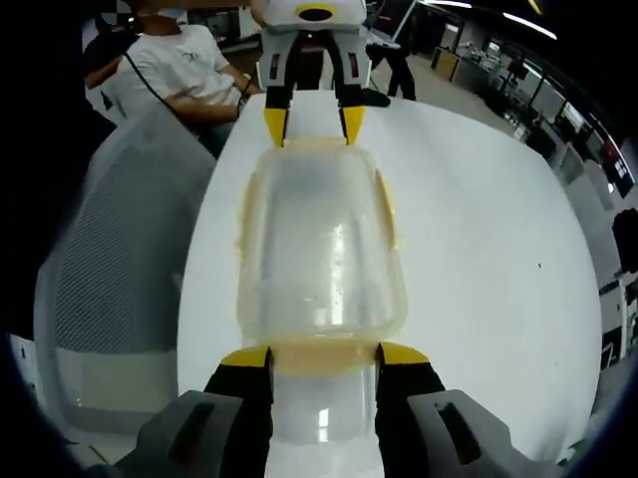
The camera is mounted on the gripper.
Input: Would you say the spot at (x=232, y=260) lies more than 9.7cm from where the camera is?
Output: Yes.
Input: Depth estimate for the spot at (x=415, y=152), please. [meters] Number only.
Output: 0.335
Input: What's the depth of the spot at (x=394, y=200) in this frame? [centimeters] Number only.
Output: 28.0
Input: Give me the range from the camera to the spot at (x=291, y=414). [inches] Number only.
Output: 6.4
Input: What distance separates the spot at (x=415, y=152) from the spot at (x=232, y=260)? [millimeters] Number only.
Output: 350
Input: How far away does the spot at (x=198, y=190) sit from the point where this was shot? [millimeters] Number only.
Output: 286
